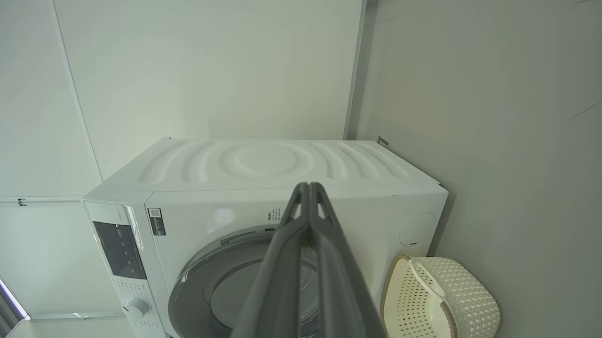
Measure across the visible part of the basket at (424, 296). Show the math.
Actual size: about 22.9 cm
Endpoints: (382, 296), (491, 296)
Apparent size = 491 - 382 = 109 px
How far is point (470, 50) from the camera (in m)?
0.493
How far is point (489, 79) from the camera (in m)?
0.451
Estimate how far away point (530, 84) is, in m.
0.377
